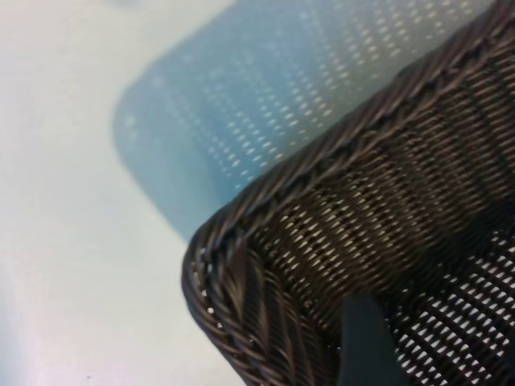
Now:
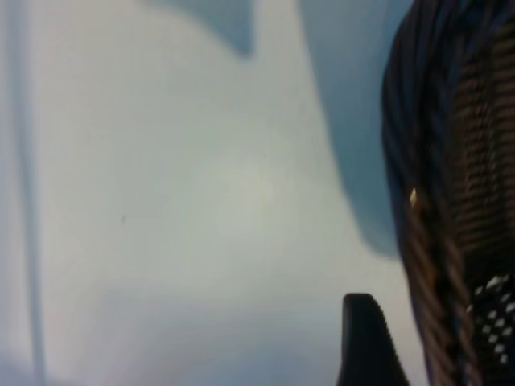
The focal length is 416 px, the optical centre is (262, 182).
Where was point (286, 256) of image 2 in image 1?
hidden
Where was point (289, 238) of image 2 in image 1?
hidden
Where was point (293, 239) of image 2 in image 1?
hidden
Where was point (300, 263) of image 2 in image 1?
hidden
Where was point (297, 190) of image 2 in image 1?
hidden
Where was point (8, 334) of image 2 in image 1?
out of view
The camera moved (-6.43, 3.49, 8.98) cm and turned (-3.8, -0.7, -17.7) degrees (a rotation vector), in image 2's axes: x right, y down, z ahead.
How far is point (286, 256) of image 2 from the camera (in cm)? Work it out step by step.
Same point in image 1: hidden, so can't triangulate
Depth ≈ 19.8 cm
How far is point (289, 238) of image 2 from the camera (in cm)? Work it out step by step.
Same point in image 1: hidden, so can't triangulate
Depth ≈ 19.4 cm
